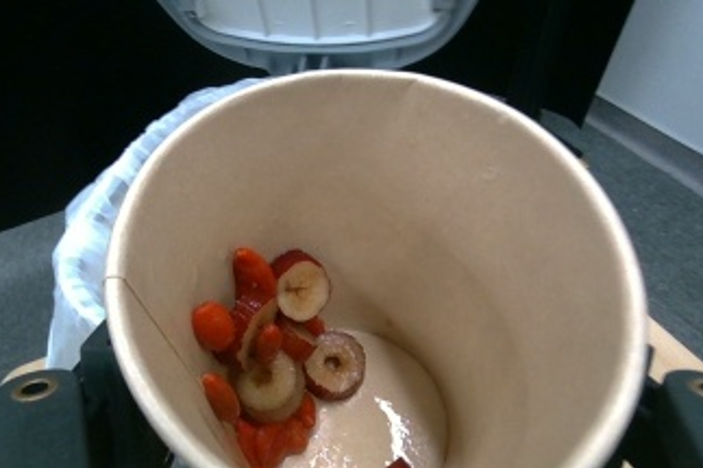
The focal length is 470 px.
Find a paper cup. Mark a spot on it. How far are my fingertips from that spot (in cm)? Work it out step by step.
Where the fingertips would meet: pixel (338, 288), depth ≈ 11.2 cm
Paper cup: pixel (371, 168), depth ≈ 12.4 cm
Ahead = object depth − fingertip depth = 12.4 − 11.2 = 1.2 cm
Right of the fingertips ≈ 0.9 cm
Down from the fingertips ≈ -3.1 cm
Straight-line distance = √(ahead² + right² + down²) = √(1.2² + 0.9² + (-3.1)²) = 3.4 cm
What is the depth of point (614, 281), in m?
0.07
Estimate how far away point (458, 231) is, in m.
0.12
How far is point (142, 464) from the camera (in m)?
0.07
